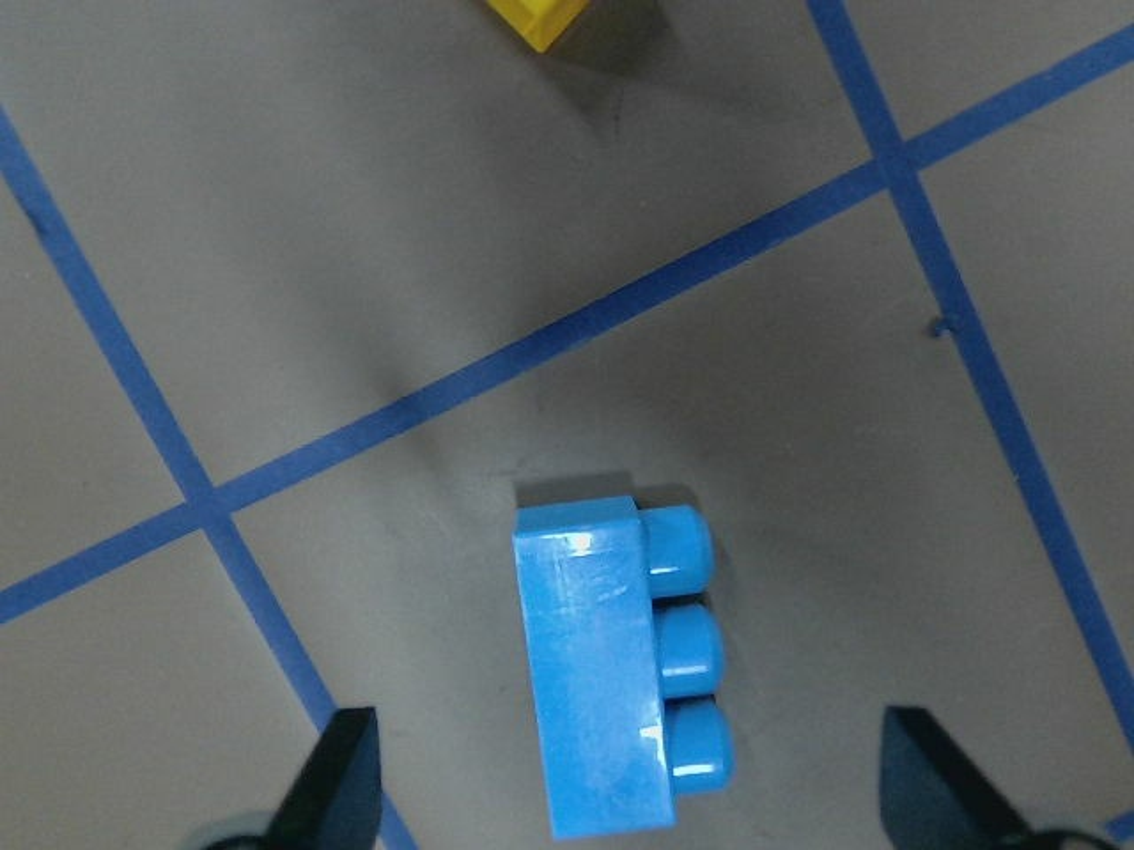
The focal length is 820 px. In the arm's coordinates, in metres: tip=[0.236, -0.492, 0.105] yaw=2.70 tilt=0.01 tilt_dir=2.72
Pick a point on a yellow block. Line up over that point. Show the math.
Yellow block: at (541, 30)
Where the gripper would land: (614, 603)
Error right in the image ≈ -0.016 m
Error up in the image ≈ 0.158 m
Image right, in the arm's axes = (cos(yaw), sin(yaw)) = (cos(2.70), sin(2.70)) = (-0.904, 0.427)
Image up, in the arm's axes = (-sin(yaw), cos(yaw)) = (-0.427, -0.904)
Move = error right × image right + error up × image up = -0.016 × (-0.904, 0.427) + 0.158 × (-0.427, -0.904) = (-0.053, -0.150) m
Goal = tip + move = (0.236, -0.492) + (-0.053, -0.150) = (0.183, -0.642) m
Distance to move = √((-0.053)² + (-0.150)²) = 0.159 m
Lined up before the move (within 0.02 m)? 0.159 ≥ 0.02, so no
